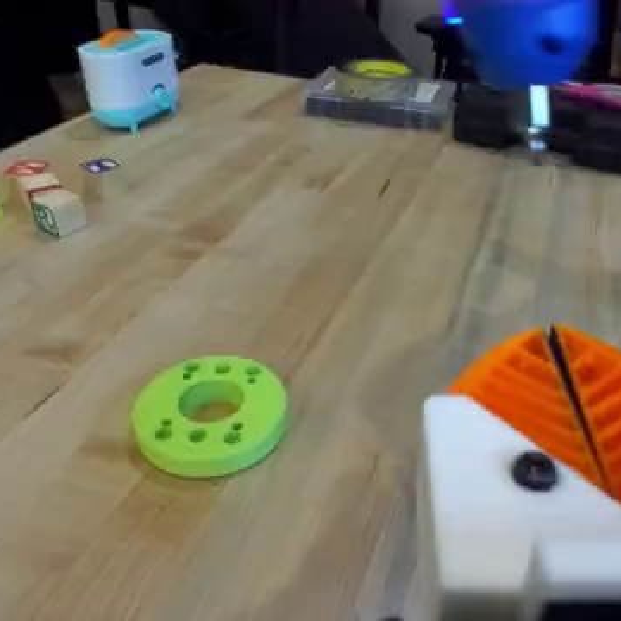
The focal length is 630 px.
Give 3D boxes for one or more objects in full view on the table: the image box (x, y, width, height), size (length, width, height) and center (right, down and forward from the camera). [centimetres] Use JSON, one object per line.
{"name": "green plastic ring", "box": [133, 357, 153, 121], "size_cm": [8.6, 8.2, 2.1], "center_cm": [-5.7, 6.5, 38.6]}

